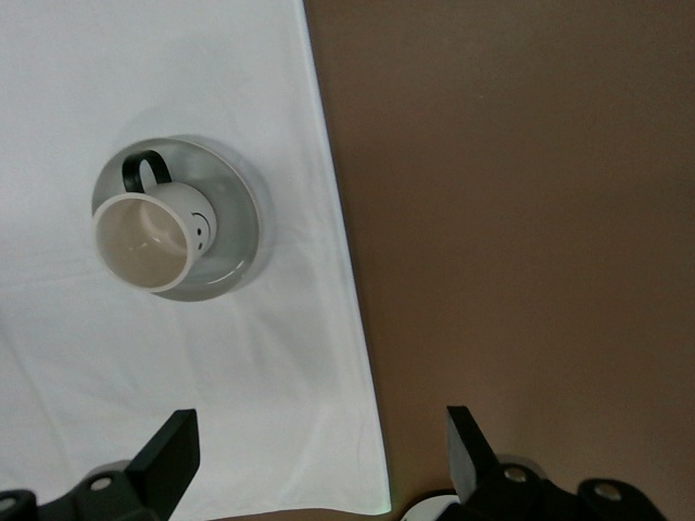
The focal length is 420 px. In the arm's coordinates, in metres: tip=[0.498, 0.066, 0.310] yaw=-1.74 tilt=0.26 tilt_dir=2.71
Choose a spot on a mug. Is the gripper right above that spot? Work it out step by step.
Mug: pixel (153, 233)
Where the gripper would land: (355, 215)
Offset right in the image ≈ -0.225 m
Offset up in the image ≈ -0.019 m
Image right, in the arm's axes = (cos(yaw), sin(yaw)) = (cos(-1.74), sin(-1.74)) = (-0.168, -0.986)
Image up, in the arm's axes = (-sin(yaw), cos(yaw)) = (0.986, -0.168)
Move = offset right · image right + offset up · image up = -0.225 · (-0.168, -0.986) + (-0.019) · (0.986, -0.168) = (0.019, 0.225) m
New position = tip + move = (0.498, 0.066) + (0.019, 0.225) = (0.517, 0.291) m
Distance to move = √(0.019² + 0.225²) = 0.226 m
Lined up (within 0.02 m)? 0.226 ≥ 0.02, so no
